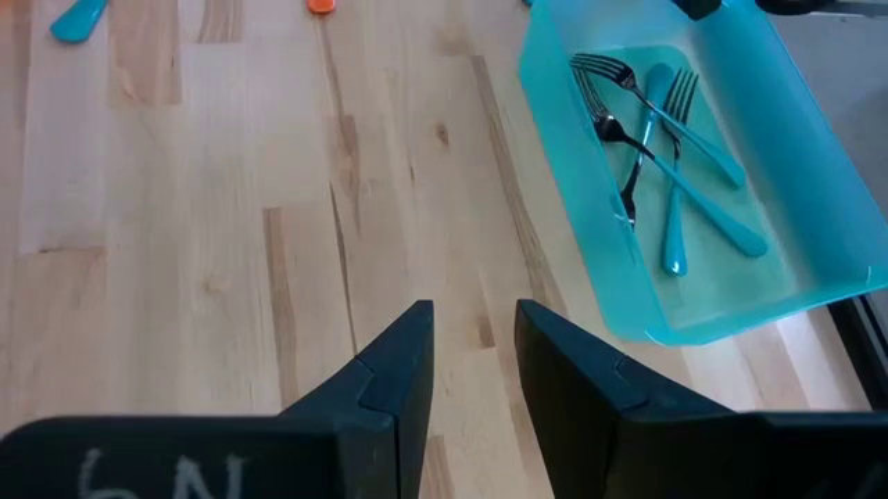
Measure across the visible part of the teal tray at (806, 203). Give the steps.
True size ≈ 19.5 cm
Edge pixels: (562, 194), (817, 106)
Size in the image = √((817 − 562)² + (194 − 106)²) = 270 px
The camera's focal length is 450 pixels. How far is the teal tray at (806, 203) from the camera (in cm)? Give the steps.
Distance = focal length × true size ÷ size in the image = 450 × 19.5 ÷ 270 = 32.5 cm
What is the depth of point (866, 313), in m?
0.328
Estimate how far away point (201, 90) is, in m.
0.302
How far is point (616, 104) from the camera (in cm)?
36.5
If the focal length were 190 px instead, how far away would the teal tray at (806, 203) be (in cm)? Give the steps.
Distance = focal length × true size ÷ size in the image = 190 × 19.5 ÷ 270 = 13.7 cm
